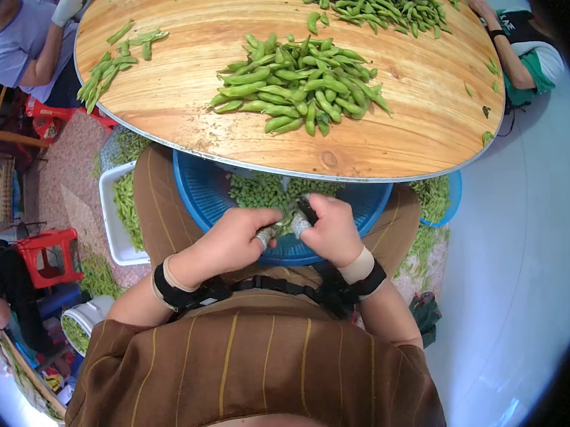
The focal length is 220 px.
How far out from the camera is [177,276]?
0.225 m

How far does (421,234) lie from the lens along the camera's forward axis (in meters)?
1.050

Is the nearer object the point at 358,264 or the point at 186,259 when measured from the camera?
the point at 186,259

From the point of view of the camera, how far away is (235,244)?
0.790 feet

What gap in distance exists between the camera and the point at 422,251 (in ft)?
3.489

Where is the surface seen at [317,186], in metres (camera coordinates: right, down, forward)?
(0.075, -0.063, 0.499)

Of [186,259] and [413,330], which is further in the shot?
[413,330]

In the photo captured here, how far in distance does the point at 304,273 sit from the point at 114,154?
1.173 m

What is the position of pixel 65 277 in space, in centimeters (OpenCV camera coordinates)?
(-138.0, 43.6, 81.8)

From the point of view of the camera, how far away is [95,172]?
0.895m

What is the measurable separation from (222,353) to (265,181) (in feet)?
1.276

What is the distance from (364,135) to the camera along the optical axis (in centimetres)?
24.2

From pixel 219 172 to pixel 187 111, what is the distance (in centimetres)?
26.8

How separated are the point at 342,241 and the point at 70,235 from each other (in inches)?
57.73

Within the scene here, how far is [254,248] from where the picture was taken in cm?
25.3

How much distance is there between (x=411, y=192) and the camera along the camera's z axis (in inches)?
15.53

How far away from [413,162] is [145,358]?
1.208ft

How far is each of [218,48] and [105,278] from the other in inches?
53.27

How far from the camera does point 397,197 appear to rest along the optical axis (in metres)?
0.401

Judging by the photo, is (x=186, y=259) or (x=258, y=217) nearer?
(x=186, y=259)

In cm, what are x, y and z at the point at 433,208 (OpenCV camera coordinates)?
(70.8, -1.7, 86.9)
